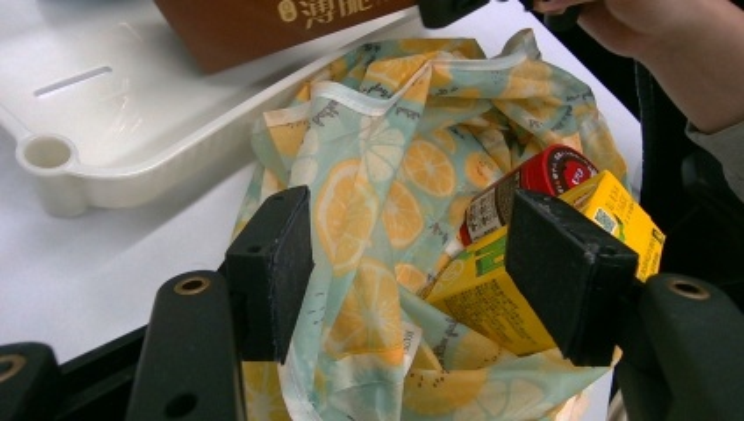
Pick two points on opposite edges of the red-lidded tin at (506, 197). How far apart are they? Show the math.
Real size ~ 8.0 cm
Edges: (464, 221), (582, 155)
Apparent size = sqrt((582 - 464)**2 + (221 - 155)**2) = 135 px
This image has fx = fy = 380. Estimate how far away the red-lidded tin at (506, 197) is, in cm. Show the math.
Depth = focal length * real size / apparent size = 380 * 8.0 / 135 = 22.5 cm
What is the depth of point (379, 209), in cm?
16.6
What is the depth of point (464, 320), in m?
0.18
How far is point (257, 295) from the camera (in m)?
0.07
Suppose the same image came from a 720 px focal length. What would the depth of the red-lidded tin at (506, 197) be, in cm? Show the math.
Depth = focal length * real size / apparent size = 720 * 8.0 / 135 = 42.7 cm
